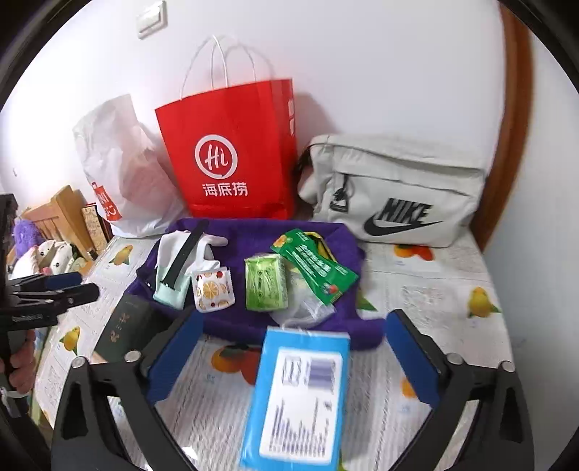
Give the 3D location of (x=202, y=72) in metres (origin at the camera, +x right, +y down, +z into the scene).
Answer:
(-0.194, -0.366, 0.332)

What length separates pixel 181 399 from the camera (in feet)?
0.692

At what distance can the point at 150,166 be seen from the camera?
1.243 feet

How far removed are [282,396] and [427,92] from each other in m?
0.537

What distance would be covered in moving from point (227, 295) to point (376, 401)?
25.3cm

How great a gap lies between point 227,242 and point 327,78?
368mm

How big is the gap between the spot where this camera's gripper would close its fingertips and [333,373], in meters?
0.108

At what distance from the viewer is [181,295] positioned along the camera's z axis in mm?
305

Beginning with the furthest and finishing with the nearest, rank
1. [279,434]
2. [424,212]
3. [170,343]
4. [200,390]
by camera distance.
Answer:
[424,212]
[200,390]
[279,434]
[170,343]

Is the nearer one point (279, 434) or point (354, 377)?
point (279, 434)

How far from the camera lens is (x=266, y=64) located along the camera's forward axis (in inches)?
12.64

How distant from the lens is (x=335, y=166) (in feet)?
1.113

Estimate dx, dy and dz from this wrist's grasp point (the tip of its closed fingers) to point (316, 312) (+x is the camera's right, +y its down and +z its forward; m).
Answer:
(0.027, 0.047, 0.143)

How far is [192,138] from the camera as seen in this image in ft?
1.061

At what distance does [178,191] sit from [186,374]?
382 millimetres

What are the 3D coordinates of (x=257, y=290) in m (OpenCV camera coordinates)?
(-0.049, 0.059, 0.288)

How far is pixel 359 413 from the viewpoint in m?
0.195

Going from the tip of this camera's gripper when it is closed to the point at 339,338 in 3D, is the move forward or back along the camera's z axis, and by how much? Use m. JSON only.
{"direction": "forward", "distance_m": 0.082}

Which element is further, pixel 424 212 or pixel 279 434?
pixel 424 212

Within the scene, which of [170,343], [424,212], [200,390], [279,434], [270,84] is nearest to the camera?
[170,343]

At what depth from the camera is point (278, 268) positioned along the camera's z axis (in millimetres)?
289

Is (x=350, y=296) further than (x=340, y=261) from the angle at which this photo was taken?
No

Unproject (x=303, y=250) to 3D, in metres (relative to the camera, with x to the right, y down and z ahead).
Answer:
(0.012, 0.005, 0.312)

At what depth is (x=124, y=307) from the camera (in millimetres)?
242

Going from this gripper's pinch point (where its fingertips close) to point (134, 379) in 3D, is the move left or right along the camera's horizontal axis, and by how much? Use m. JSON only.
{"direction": "left", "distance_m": 0.056}

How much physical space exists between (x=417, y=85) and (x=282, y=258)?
1.368 ft

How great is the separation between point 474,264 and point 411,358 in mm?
394
